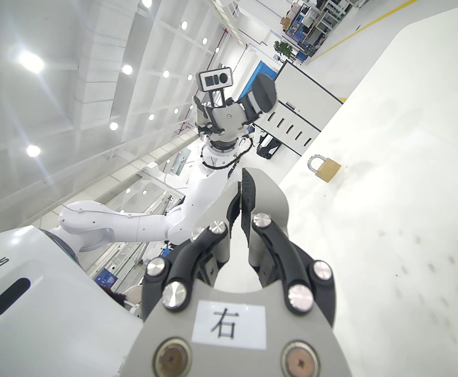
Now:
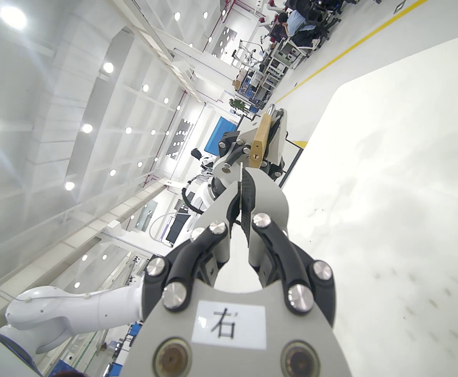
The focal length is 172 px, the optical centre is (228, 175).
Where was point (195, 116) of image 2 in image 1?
[234, 60]
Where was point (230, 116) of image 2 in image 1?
[272, 62]
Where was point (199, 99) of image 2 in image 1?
[240, 40]
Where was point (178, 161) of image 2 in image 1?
hidden
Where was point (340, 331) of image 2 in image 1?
hidden
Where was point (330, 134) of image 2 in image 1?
[375, 82]
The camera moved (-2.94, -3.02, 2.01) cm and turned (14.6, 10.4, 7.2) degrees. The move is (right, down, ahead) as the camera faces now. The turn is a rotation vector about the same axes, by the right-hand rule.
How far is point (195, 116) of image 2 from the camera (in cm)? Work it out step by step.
Same point in image 1: (234, 60)
Lens distortion: small
Corrected for the turn = (234, 60) rotated by (-14.6, -10.4, -7.2) degrees = (193, 116)
Shift in x = 193 - 195 = -2 px, too small to triangulate
Estimated depth: about 581.5 cm
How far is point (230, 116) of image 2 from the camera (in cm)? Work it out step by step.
Same point in image 1: (272, 62)
Lens distortion: small
Corrected for the turn = (272, 62) rotated by (-14.6, -10.4, -7.2) degrees = (227, 116)
Shift in x = 227 - 230 = -3 px, too small to triangulate
Estimated depth: about 592.6 cm
